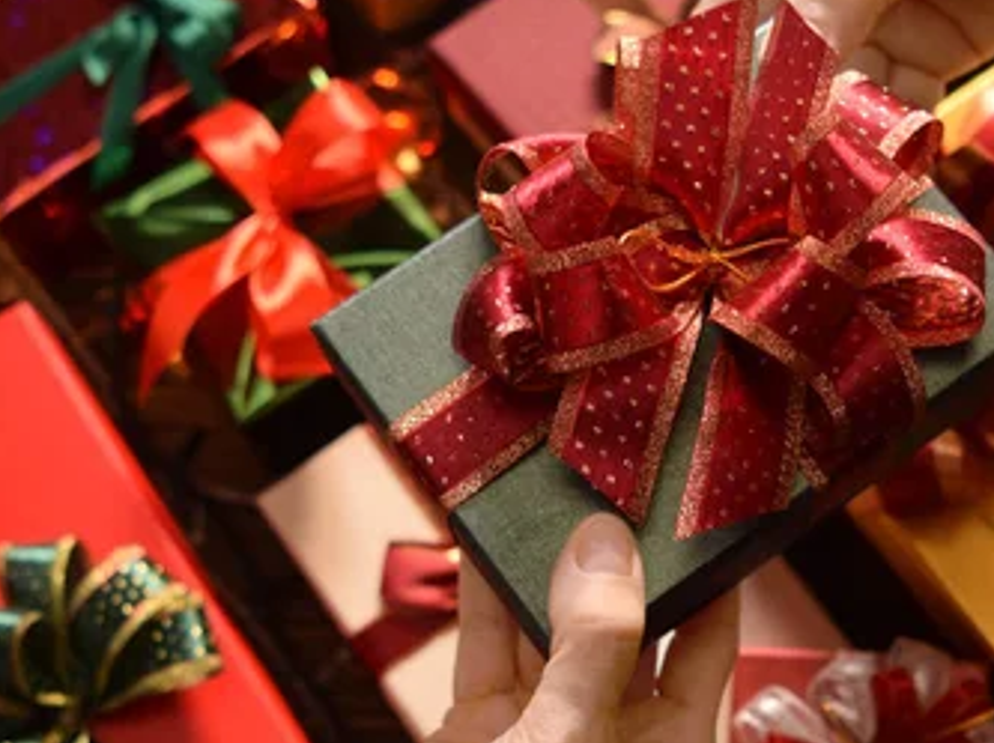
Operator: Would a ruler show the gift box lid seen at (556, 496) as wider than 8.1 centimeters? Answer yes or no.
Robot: Yes.
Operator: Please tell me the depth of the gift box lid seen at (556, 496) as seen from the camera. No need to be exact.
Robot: Somewhere near 77 centimeters.
